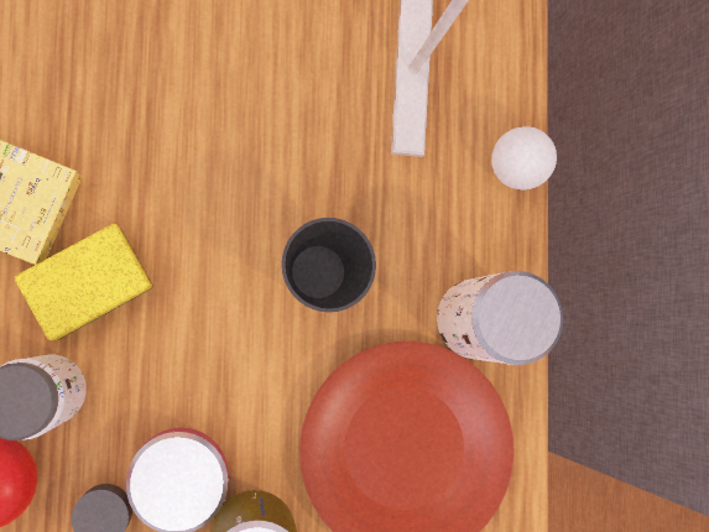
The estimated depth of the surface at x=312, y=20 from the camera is 68.5 cm.
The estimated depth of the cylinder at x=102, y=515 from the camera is 59.6 cm.
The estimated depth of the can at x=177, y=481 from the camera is 59.8 cm.
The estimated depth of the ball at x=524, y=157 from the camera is 64.8 cm.
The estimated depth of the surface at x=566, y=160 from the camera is 141.1 cm.
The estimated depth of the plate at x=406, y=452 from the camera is 66.2 cm.
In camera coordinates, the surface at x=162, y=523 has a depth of 59.4 cm.
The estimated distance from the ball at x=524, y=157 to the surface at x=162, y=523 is 43.9 cm.
